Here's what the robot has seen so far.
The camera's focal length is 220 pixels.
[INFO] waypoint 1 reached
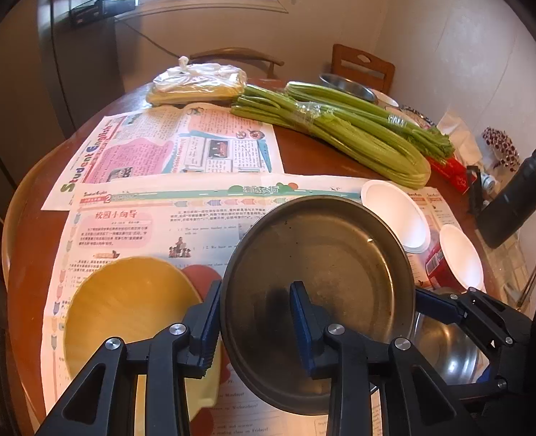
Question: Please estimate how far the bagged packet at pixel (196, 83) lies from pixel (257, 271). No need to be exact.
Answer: approx 42 centimetres

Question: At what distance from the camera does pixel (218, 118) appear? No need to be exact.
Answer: Estimated at 38 centimetres.

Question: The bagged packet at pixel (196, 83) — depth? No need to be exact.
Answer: Approximately 38 centimetres.

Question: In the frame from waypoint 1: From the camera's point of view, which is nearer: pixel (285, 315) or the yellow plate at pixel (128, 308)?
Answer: Pixel (285, 315) is nearer the lens.

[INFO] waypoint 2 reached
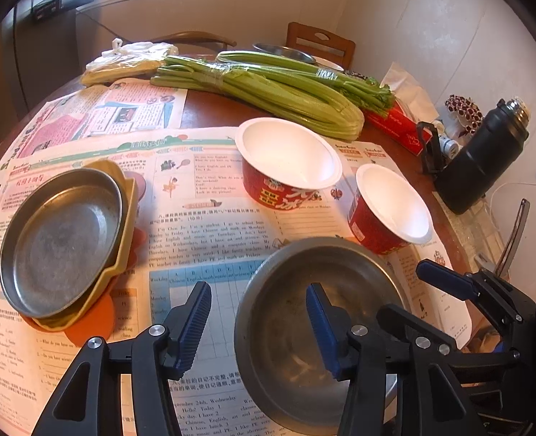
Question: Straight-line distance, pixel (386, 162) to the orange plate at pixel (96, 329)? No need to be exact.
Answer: I get 45 centimetres.

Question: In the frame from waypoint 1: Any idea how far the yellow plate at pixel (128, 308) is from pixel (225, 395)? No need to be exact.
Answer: Just about 12 centimetres.

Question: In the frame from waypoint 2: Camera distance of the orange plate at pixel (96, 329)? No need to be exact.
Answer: It's about 10 centimetres away.

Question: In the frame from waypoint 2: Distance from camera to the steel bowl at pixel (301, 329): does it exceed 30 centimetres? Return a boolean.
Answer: False

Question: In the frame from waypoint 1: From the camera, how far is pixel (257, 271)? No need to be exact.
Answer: Around 13 centimetres.

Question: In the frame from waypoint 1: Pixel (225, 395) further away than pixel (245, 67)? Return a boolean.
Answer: False

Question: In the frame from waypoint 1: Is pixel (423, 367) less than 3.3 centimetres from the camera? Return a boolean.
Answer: False

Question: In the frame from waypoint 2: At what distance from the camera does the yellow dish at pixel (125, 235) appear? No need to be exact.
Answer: Around 12 centimetres.

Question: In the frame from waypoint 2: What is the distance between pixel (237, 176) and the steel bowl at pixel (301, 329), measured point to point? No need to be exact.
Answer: ~17 centimetres

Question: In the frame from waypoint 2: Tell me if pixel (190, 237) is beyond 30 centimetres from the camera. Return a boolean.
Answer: False

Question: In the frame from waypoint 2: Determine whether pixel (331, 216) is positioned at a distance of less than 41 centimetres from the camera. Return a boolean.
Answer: True

